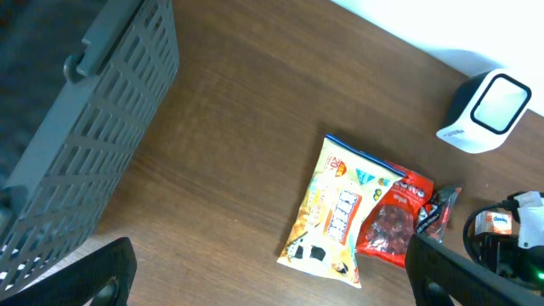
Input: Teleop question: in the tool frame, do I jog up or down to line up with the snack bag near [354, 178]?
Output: Down
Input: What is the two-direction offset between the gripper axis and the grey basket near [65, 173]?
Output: Left by 17.9 centimetres and down by 4.7 centimetres
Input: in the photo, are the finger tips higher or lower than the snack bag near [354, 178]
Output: Lower
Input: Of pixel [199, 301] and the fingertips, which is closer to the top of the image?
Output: The fingertips
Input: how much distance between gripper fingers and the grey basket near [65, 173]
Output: 22.8 centimetres
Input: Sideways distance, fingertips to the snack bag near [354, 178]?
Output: Right by 12.6 centimetres
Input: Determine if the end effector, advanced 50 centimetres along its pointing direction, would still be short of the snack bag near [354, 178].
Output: No
